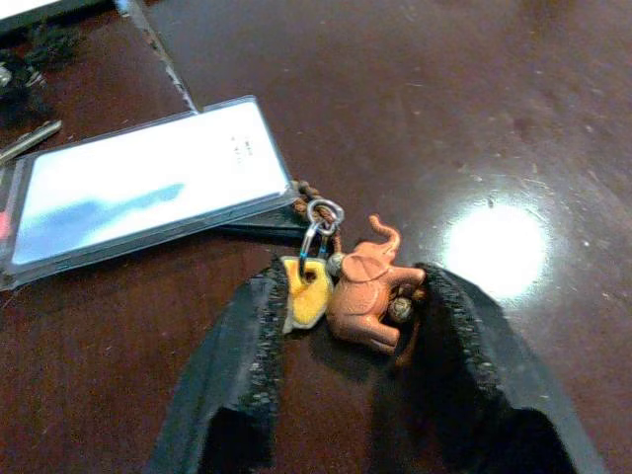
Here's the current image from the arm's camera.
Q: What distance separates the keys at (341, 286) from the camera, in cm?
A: 10.7 cm
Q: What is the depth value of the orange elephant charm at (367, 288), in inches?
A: 4.1 in
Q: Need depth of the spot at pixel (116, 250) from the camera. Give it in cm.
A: 12.6 cm
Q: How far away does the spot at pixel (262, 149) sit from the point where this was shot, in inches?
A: 5.6 in
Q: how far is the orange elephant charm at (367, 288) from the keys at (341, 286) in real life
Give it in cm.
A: 0.8 cm
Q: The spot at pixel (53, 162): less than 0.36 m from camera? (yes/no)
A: yes
